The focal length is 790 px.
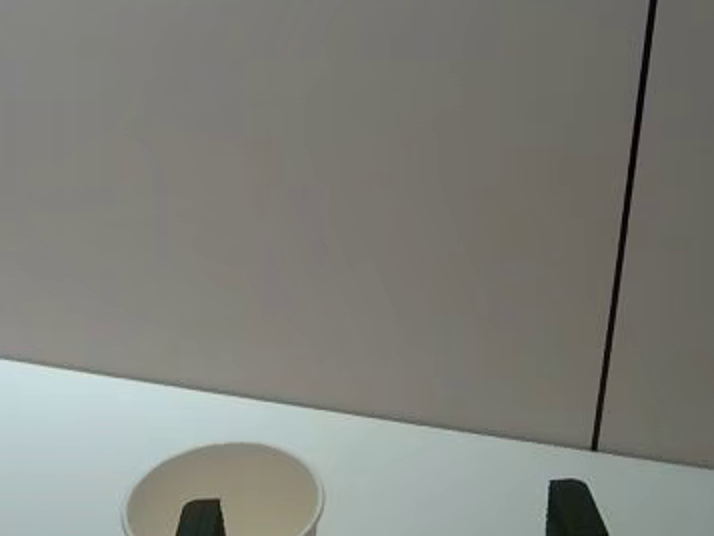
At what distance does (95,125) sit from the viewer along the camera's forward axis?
0.599 meters

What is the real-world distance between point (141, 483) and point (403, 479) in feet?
0.756

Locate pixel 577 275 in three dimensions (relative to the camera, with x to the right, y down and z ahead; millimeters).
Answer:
(147, 5, 526)

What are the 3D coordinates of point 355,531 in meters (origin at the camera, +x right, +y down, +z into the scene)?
(-0.001, 0.168, 0.499)

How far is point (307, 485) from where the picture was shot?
0.375 m

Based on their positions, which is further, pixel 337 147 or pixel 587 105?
pixel 337 147

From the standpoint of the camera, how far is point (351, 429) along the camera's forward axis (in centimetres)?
60.6

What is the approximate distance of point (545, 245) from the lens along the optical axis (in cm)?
52.4

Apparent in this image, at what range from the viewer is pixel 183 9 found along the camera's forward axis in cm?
54.0

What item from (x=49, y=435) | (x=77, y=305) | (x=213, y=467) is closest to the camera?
(x=213, y=467)

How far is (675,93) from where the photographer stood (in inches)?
18.18

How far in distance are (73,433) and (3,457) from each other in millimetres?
52

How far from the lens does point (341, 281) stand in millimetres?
586

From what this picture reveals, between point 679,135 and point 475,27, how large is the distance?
139mm

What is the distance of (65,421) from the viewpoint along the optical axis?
2.045 ft

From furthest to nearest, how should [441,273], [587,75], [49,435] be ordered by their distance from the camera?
1. [49,435]
2. [441,273]
3. [587,75]

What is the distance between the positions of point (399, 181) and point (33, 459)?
0.333m

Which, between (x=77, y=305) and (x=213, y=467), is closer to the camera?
(x=213, y=467)

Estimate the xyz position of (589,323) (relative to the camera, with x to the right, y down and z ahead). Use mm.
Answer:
(159, 38, 536)

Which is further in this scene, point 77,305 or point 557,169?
point 77,305

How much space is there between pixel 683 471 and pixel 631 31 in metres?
0.304

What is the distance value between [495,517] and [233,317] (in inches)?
10.08

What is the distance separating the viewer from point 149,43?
0.558 m
